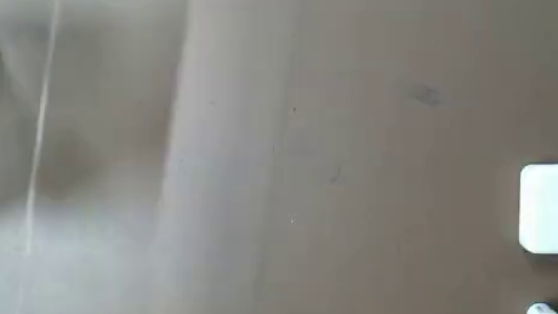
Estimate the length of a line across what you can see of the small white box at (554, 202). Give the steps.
Actual size ~ 10.6 cm
Edges: (554, 164), (554, 252)
Apparent size = 252 - 164 = 88 px
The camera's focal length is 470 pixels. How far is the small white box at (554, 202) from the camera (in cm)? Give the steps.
Depth = focal length * actual size / apparent size = 470 * 10.6 / 88 = 56.6 cm
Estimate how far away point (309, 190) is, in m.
0.592
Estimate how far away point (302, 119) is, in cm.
58.4
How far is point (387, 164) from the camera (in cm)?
58.9
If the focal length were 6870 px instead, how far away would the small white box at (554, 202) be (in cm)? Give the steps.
Depth = focal length * actual size / apparent size = 6870 * 10.6 / 88 = 827.5 cm
